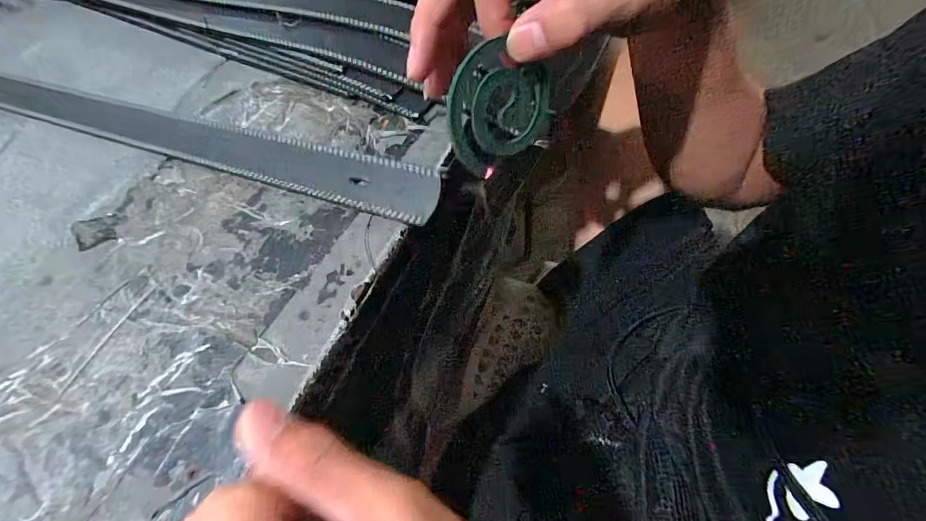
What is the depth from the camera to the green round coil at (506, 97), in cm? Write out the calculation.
Edges: (484, 40), (484, 175)
Actual size across the view ≈ 6.5 cm
Size in the image = 175 - 40 = 135 px
Focal length ≈ 400 px
Distance from the camera = focal length · actual size / size in the image = 400 · 6.5 / 135 = 19.3 cm
